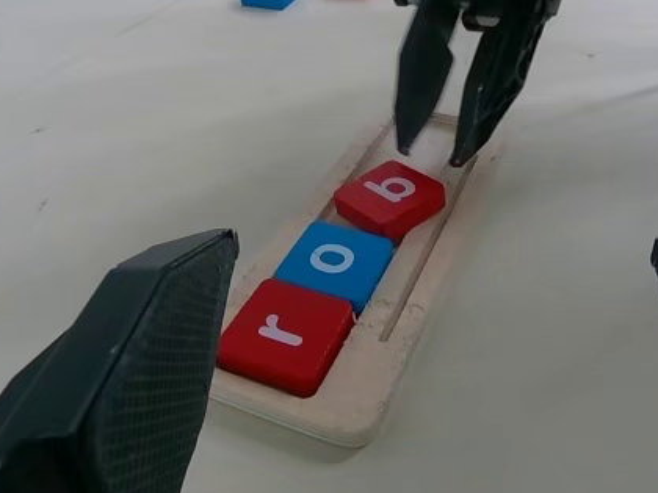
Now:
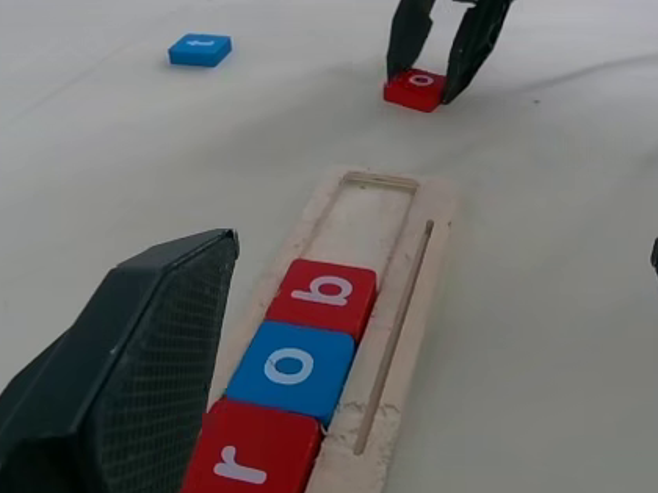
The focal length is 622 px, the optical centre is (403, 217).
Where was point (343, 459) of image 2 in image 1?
[369, 343]
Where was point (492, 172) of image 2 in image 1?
[538, 117]
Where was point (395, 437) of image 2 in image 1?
[418, 331]
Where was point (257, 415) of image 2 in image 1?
[297, 299]
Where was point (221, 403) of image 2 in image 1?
[269, 281]
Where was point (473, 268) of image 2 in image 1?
[508, 199]
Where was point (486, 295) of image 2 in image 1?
[517, 222]
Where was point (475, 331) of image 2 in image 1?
[503, 252]
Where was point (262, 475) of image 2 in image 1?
[298, 339]
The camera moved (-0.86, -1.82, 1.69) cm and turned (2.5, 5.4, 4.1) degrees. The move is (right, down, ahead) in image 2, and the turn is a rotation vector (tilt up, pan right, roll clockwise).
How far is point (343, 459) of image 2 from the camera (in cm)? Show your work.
Match in image 1: (369, 343)
Lens distortion: small
Without the rotation = (369, 343) rotated by (-2.5, -5.4, -4.1) degrees = (319, 377)
Disparity in y = 377 - 459 = -82 px
Pixels from centre = 377 - 217 = 160 px
Depth = (focal length * move down - pixels from centre * move ahead) / disparity = (622 * (-1.82) - 160 * 1.69) / (-82) = (-1132.04 - 270.4) / (-82) = -1402.44 / (-82) = 17.1 cm
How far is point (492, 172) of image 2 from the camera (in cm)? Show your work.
Match in image 1: (538, 117)
Lens distortion: small
Without the rotation = (538, 117) rotated by (-2.5, -5.4, -4.1) degrees = (471, 139)
Disparity in y = 139 - 172 = -33 px
Pixels from centre = 139 - 217 = -78 px
Depth = (focal length * move down - pixels from centre * move ahead) / disparity = (622 * (-1.82) - (-78) * 1.69) / (-33) = (-1132.04 - (-131.82)) / (-33) = -1000.22 / (-33) = 30.3 cm
